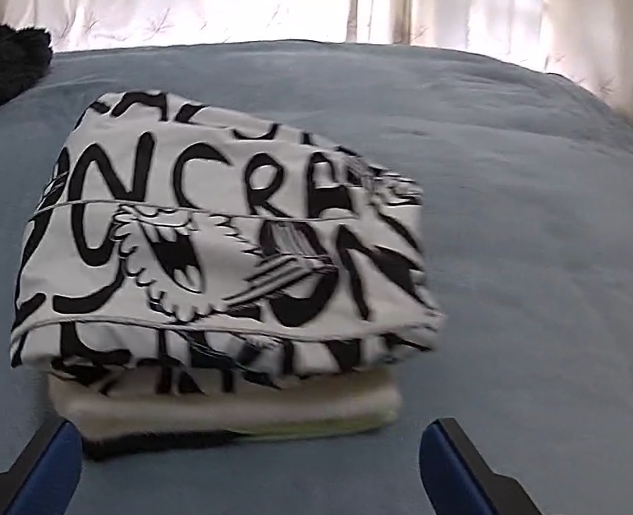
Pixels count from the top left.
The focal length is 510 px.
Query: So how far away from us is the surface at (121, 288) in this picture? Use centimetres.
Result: 30.9
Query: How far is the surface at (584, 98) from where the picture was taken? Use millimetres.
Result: 1154
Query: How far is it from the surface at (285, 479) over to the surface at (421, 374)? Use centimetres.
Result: 17.4
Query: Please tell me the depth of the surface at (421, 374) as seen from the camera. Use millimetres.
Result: 481
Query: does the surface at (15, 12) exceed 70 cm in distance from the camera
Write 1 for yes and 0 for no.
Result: 1
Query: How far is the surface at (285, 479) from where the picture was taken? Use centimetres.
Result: 37.8
